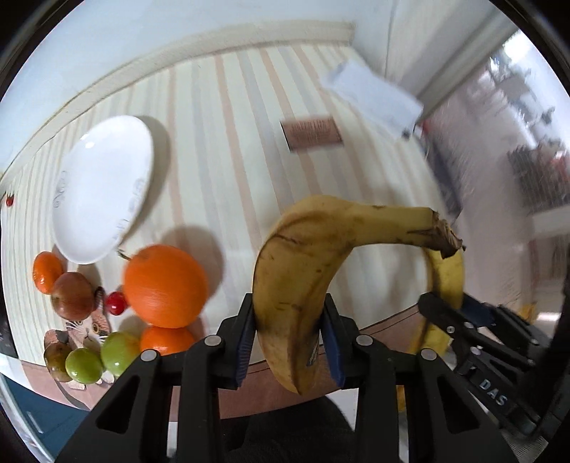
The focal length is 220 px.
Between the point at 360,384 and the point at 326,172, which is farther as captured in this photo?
the point at 326,172

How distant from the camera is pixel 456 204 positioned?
0.373 meters

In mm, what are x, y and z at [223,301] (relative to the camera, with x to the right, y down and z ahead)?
(-71, 68, 234)

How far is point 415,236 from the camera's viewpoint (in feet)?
0.219

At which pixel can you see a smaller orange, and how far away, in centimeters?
(166,340), 17.8 centimeters

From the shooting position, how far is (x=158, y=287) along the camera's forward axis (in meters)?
0.165

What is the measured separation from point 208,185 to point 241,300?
0.142 metres

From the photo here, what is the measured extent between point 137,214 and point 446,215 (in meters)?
0.451

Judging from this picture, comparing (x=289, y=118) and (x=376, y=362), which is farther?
(x=289, y=118)

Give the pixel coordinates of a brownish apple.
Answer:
(71,296)

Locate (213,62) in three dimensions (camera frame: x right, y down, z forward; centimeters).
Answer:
(-12.9, -31.4, 27.1)

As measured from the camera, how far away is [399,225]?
67 millimetres

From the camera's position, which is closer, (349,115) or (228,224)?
(228,224)

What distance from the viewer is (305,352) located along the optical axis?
9.8 cm

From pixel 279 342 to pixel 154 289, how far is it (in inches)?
5.24

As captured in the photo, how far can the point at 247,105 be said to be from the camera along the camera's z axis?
0.872ft

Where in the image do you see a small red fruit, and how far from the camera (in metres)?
(115,303), 0.196 metres

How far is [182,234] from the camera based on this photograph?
0.238 meters

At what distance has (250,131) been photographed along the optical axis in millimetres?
261

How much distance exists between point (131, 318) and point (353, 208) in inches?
11.37
